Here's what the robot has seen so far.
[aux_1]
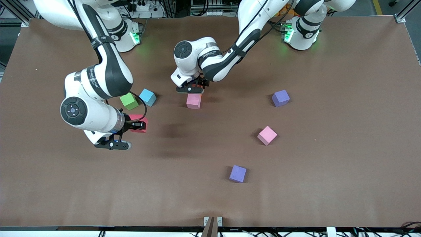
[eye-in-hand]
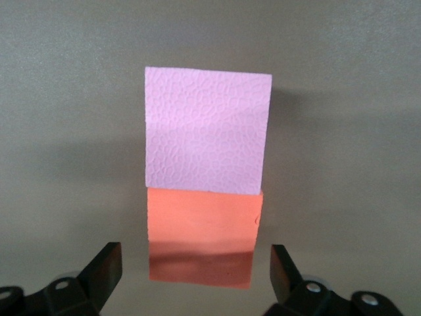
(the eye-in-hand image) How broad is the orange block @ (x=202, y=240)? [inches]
2.3 inches

